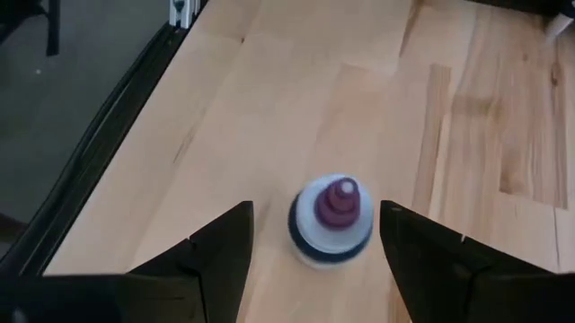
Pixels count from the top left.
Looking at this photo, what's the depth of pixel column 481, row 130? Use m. 0.218 m
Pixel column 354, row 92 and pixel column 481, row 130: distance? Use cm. 9.9 cm
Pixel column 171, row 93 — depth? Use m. 0.236 m
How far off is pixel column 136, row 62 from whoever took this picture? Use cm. 24.7 cm
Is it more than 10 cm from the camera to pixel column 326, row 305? Yes
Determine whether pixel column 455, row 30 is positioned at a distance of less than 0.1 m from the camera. No
